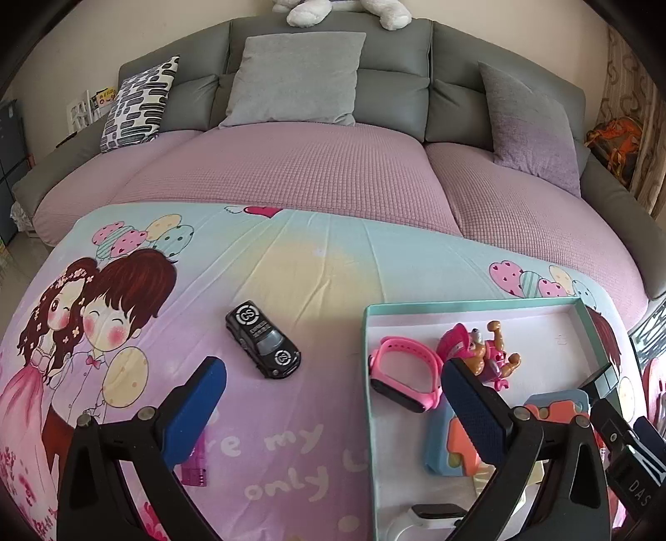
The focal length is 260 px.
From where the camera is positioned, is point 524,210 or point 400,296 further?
point 524,210

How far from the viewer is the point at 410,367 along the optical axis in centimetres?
19.2

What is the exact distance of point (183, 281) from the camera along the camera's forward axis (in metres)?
0.24

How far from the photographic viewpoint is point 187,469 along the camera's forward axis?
12.6cm

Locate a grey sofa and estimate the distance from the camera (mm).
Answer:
[394,100], 634 mm

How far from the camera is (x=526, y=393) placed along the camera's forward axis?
169 millimetres

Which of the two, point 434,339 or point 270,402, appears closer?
point 270,402

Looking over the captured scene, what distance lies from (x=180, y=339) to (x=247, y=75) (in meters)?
0.77

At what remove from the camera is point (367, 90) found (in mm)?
615

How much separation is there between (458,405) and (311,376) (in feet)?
0.41

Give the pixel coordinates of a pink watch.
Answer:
(406,377)

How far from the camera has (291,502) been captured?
5.03 inches

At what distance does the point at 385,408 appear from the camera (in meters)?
0.17

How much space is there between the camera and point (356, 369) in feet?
0.64

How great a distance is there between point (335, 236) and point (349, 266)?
50 millimetres

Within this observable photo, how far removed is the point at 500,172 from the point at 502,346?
0.55 meters

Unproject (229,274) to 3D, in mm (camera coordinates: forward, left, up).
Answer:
(248, 104, 13)

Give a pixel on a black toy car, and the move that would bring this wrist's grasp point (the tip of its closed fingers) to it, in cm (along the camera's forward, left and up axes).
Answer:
[263,340], offset (5.2, 5.0, -0.5)

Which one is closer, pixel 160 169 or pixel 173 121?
pixel 160 169

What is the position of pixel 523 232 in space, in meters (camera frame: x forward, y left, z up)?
(0.357, -0.342, 0.098)
